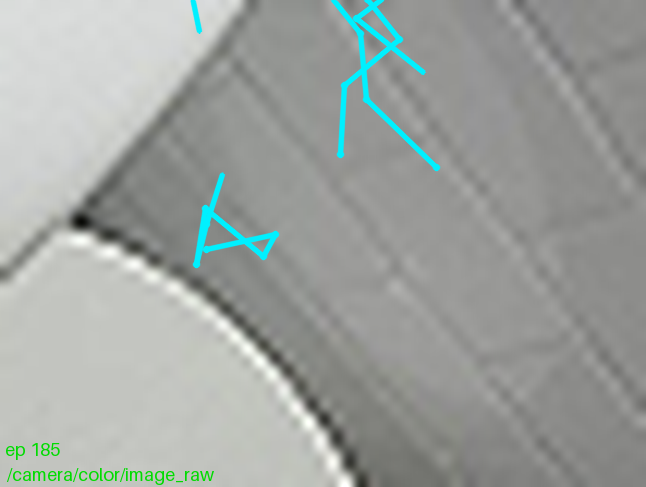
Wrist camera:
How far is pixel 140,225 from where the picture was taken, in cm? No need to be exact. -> 73 cm
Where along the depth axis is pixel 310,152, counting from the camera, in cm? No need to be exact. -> 63 cm
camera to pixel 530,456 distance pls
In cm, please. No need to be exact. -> 73 cm
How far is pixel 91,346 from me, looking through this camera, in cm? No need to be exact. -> 60 cm
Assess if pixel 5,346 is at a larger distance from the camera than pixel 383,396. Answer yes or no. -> No
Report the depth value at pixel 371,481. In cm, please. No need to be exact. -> 83 cm
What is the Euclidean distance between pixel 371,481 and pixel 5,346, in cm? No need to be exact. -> 36 cm
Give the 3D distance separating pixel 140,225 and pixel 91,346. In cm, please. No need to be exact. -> 15 cm
